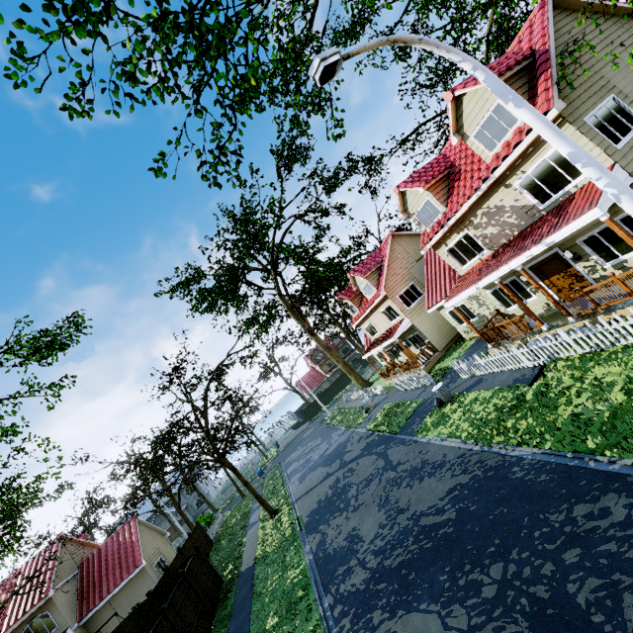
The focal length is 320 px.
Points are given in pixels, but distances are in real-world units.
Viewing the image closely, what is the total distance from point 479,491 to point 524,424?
8.15ft

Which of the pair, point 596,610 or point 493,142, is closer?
point 596,610

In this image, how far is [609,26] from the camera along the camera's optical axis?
453 inches

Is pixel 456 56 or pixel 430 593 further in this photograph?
pixel 430 593

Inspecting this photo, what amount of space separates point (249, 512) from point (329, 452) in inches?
403

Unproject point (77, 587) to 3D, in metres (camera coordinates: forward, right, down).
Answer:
(25.33, -19.11, 21.65)

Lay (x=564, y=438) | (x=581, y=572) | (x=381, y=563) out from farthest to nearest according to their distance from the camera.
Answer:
(x=381, y=563)
(x=564, y=438)
(x=581, y=572)

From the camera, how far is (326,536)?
13500 mm

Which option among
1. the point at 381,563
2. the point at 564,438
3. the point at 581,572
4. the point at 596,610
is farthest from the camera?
the point at 381,563

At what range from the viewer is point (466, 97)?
1126cm

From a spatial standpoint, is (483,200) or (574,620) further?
(483,200)

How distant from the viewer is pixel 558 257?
12430 millimetres

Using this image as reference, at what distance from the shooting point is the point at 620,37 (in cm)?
1138

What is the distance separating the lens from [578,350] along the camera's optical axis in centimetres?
1023

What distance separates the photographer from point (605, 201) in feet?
28.9

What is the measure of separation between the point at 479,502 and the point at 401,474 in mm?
5054

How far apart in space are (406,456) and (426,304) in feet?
36.0

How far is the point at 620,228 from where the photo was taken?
28.6 feet

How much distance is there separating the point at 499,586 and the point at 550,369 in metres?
7.44

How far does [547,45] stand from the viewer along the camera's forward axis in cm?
1016

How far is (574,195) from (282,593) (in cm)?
1758

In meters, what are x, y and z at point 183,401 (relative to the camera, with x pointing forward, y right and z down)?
(24.50, -10.30, 6.55)

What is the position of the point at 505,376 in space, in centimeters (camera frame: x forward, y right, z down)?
(1313, 786, 248)
